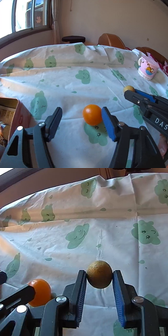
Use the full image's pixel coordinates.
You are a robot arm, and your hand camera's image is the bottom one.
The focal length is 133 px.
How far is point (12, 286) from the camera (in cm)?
18.3
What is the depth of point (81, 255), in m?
0.20
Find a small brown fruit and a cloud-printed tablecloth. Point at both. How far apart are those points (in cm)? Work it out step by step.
Small brown fruit: at (99, 274), depth ≈ 11.3 cm
Cloud-printed tablecloth: at (161, 255), depth ≈ 16.8 cm
Difference in the image plane ≈ 8.8 cm
Depth difference = 16.8 - 11.3 = 5.5 cm
Straight-line distance = √(difference in the image plane² + depth difference²) = √(8.8² + 5.5²) = 10.4 cm
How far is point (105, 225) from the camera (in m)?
0.25
